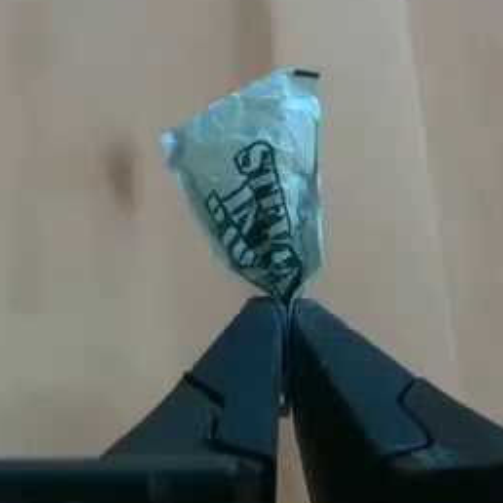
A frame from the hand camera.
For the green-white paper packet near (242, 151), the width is 0.02 m.
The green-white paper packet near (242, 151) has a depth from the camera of 0.11 m.
